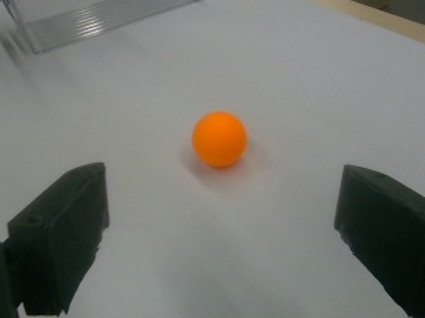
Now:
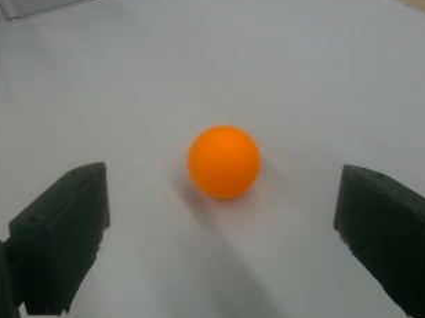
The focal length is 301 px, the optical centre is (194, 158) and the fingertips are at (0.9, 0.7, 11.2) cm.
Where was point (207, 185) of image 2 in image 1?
[206, 157]
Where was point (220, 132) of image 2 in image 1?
[216, 117]
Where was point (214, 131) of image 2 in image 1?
[212, 116]
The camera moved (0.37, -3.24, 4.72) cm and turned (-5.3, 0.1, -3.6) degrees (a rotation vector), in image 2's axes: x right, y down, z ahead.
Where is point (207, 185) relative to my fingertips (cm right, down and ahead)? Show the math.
Same point in image 1: (206, 157)
Lens distortion: small
Without the rotation = (206, 157) rotated by (5.3, -0.1, 3.6) degrees = (206, 130)
Disparity in y = 130 - 185 = -55 px
Pixels from centre = 130 - 158 = -28 px
Depth = (focal length × move down - pixels from centre × move ahead) / disparity = (301 × (-3.24) - (-28) × 4.72) / (-55) = (-975.24 - (-132.16)) / (-55) = -843.08 / (-55) = 15.3 cm
Right of the camera = (x - centre x) × depth / focal length = (207 - 194) × 15.3 / 301 = 0.7 cm
Down from the camera = (y - centre y) × depth / focal length = (185 - 158) × 15.3 / 301 = 1.4 cm
From the fingertips = (right, down, depth) - fingertips = (0.7, 1.4, 15.3) - (0.9, 0.7, 11.2) = (-0.2, 0.7, 4.1) cm
If I closed now, would that point be between the fingertips? no
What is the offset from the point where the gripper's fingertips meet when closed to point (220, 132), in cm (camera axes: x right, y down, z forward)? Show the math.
Same point in image 1: (216, 117)
Lens distortion: small
Without the rotation = (216, 117) rotated by (5.3, -0.1, 3.6) degrees = (219, 90)
Disparity in y = 90 - 132 = -42 px
Pixels from centre = 90 - 158 = -68 px
Depth = (focal length × move down - pixels from centre × move ahead) / disparity = (301 × (-3.24) - (-68) × 4.72) / (-42) = (-975.24 - (-320.96)) / (-42) = -654.28 / (-42) = 15.6 cm
Right of the camera = (x - centre x) × depth / focal length = (220 - 194) × 15.6 / 301 = 1.3 cm
Down from the camera = (y - centre y) × depth / focal length = (132 - 158) × 15.6 / 301 = -1.3 cm
From the fingertips = (right, down, depth) - fingertips = (1.3, -1.3, 15.6) - (0.9, 0.7, 11.2) = (0.4, -2.0, 4.4) cm
If I closed now, would that point be between the fingertips? no
